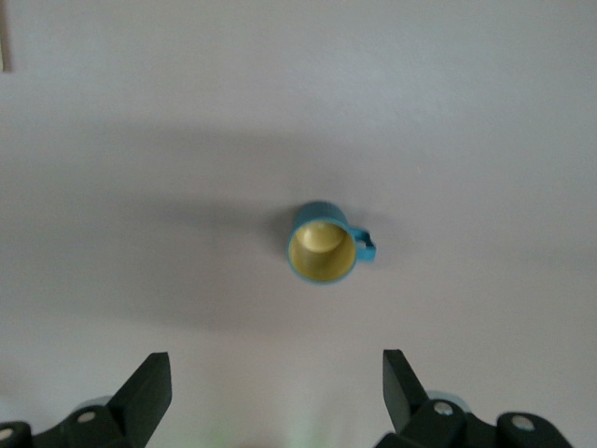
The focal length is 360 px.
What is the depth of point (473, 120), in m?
0.44
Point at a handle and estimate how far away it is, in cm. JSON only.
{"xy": [366, 247], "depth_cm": 46.4}
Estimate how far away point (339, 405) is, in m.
0.59
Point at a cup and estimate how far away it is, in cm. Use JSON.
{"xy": [324, 249], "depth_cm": 50.4}
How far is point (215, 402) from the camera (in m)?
0.60
